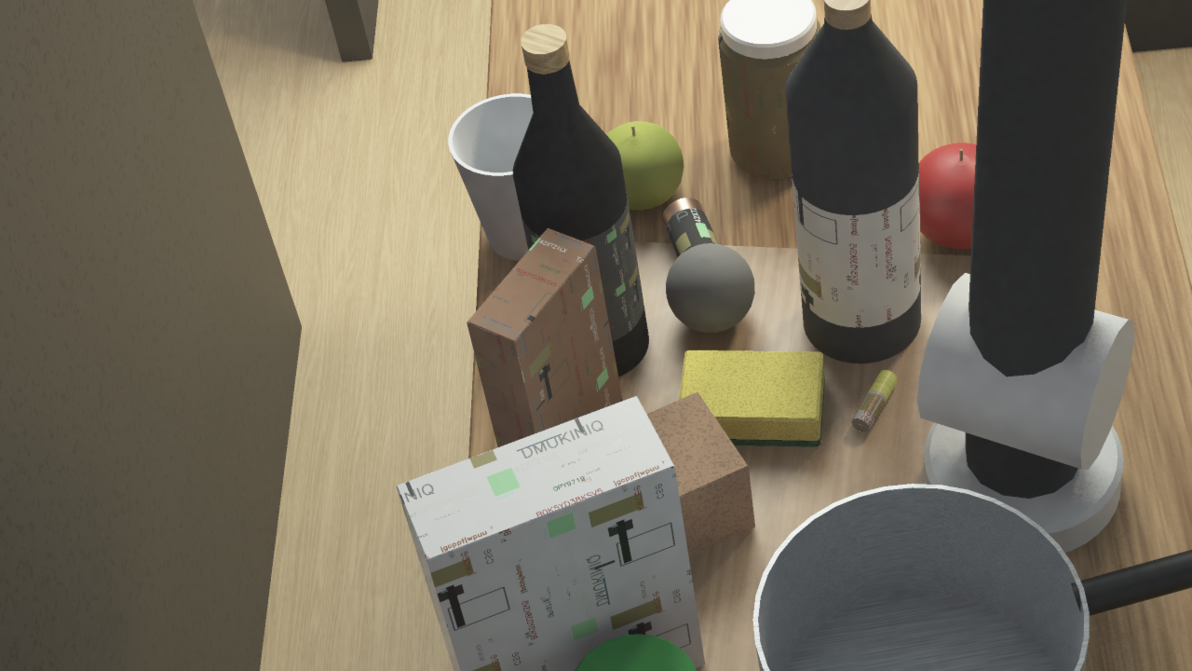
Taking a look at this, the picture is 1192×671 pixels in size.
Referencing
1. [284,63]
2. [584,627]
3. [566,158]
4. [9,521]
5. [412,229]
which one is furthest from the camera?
[284,63]

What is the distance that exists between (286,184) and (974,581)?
1.489 m

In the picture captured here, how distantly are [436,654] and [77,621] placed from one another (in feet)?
1.916

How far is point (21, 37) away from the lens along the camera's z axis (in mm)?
1666

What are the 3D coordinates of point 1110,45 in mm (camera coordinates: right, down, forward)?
(283, -160, 1182)

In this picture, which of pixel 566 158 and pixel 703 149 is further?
pixel 703 149

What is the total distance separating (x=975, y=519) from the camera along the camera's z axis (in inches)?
53.55

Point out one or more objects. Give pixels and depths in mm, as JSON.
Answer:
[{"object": "jar", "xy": [761, 77], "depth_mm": 1631}, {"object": "battery", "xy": [874, 401], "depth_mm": 1535}]

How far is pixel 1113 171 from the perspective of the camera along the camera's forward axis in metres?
1.677

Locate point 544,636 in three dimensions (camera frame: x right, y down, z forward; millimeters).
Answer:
(-32, 187, 1333)

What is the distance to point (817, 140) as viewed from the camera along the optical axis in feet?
4.667

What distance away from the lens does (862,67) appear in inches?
54.78

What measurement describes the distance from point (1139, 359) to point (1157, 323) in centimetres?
3.7

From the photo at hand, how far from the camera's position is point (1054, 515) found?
1424mm

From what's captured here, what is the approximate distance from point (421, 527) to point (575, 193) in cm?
30.3

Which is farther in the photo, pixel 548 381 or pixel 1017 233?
pixel 548 381

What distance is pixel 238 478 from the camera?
2198 millimetres

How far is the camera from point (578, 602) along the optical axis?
4.336ft
